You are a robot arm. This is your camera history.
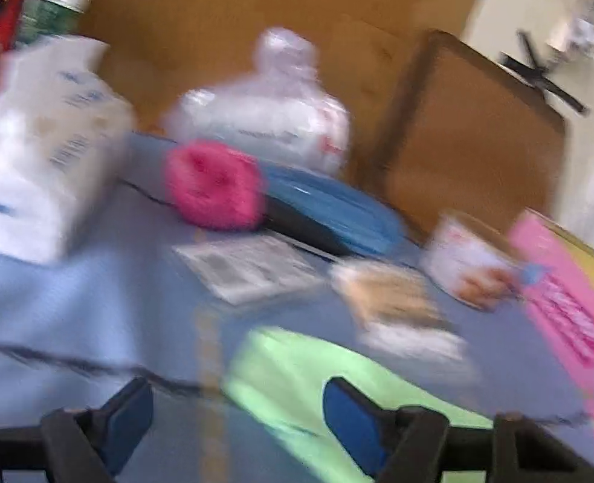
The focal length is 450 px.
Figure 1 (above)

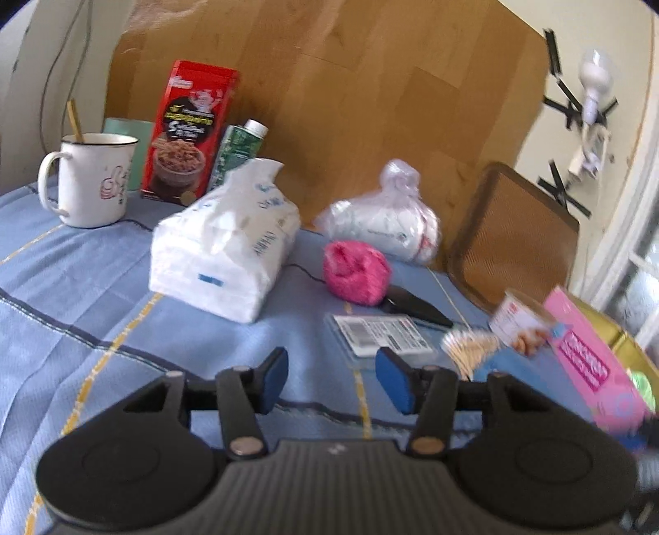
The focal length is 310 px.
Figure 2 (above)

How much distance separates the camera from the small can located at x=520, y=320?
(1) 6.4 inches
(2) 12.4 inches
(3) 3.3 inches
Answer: 2
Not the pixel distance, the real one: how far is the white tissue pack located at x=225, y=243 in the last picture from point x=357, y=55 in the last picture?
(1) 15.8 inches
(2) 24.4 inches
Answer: 1
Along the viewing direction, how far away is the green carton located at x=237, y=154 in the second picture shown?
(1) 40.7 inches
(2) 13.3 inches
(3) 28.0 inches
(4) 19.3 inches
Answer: 2
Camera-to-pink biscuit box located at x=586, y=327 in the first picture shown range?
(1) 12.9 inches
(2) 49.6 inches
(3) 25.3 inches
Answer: 1
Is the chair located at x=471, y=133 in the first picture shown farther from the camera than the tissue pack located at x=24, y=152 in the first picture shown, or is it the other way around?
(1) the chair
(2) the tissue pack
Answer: 1
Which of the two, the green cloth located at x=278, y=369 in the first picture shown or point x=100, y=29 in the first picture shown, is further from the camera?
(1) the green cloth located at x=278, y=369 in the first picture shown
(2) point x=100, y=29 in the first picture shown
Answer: 2
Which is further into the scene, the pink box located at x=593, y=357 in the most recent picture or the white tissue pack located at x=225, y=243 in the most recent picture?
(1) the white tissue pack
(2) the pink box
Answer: 2
